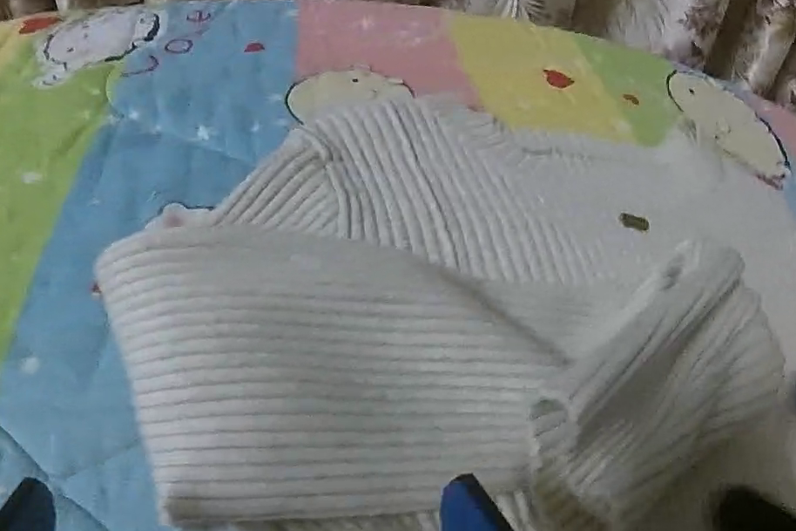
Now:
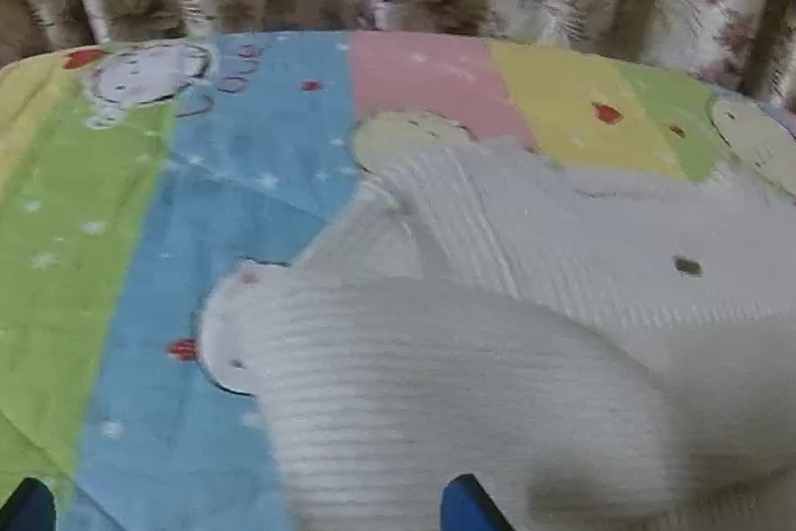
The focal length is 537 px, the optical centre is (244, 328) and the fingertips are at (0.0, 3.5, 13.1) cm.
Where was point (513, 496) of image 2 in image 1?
[409, 455]
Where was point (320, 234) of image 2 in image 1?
[245, 180]
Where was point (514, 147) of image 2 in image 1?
[456, 104]
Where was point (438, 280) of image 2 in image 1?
[357, 225]
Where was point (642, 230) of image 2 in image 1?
[586, 187]
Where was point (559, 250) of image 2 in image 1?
[495, 199]
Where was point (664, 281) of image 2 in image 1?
[606, 235]
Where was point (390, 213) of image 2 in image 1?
[317, 159]
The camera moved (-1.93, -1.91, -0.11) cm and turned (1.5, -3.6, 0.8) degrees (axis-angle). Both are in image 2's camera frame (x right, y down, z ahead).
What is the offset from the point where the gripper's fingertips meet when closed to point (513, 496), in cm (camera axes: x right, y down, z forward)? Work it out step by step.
Match in image 1: (409, 455)
Lens distortion: too large to triangulate
Estimated depth ≈ 15.0 cm
Right of the camera ≈ 8.6 cm
Down from the camera ≈ 5.4 cm
From the fingertips = (right, down, depth) − fingertips = (8.6, 5.4, 15.0) − (0.0, 3.5, 13.1) = (8.6, 1.9, 1.9) cm
Between the fingers? no
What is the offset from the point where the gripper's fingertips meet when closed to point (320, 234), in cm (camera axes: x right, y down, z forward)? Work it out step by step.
Match in image 1: (245, 180)
Lens distortion: small
With the camera's turn undone = (245, 180) rotated by (-1.5, 3.6, -0.8) degrees = (277, 195)
Parallax in x = 277 − 320 = -43 px
Pixels from centre = 277 − 244 = 33 px
Depth = (focal length × move right − pixels from centre × move ahead) ÷ parallax = (537 × (-1.93) − 33 × (-0.11)) ÷ (-43) = (-1036.41 − (-3.63)) ÷ (-43) = -1032.78 ÷ (-43) = 24.0 cm
Right of the camera = (x − centre x) × depth ÷ focal length = (320 − 244) × 24.0 ÷ 537 = 3.4 cm
Down from the camera = (y − centre y) × depth ÷ focal length = (234 − 328) × 24.0 ÷ 537 = -4.2 cm
From the fingertips = (right, down, depth) − fingertips = (3.4, -4.2, 24.0) − (0.0, 3.5, 13.1) = (3.4, -7.7, 10.9) cm
Between the fingers? no
